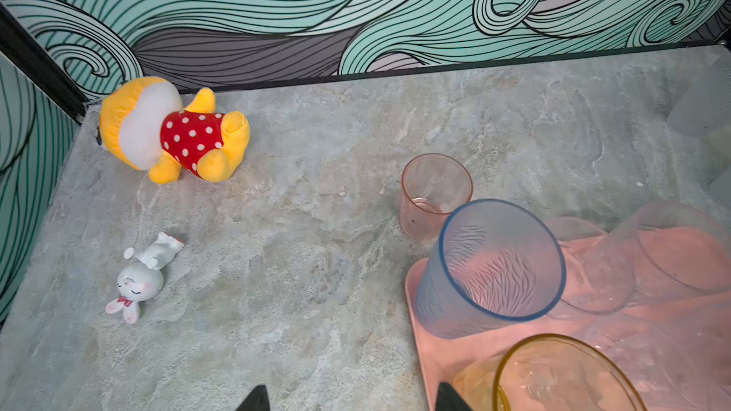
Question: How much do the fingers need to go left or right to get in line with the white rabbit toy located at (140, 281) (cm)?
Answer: 22.2 cm to the left to line up with the white rabbit toy located at (140, 281).

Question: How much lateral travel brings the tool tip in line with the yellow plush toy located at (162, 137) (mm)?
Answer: It's 234 mm to the left.

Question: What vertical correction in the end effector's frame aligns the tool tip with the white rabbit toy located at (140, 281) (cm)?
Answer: The up/down move of the end effector in its own frame that lines it up with the white rabbit toy located at (140, 281) is 9.1 cm down.

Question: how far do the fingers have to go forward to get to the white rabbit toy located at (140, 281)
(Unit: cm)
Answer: Around 19.0 cm to go.

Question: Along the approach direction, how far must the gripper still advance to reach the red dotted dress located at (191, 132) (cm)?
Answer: It's 30.8 cm.

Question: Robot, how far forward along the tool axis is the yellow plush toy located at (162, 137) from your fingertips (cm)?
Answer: 31.1 cm along the approach axis.

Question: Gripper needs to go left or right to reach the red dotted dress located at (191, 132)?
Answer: Left, judging by the image.

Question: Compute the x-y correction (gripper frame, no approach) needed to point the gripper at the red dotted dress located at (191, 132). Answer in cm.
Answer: The sideways and vertical offset from the gripper's axis to the red dotted dress located at (191, 132) is 19.5 cm to the left and 3.4 cm up.

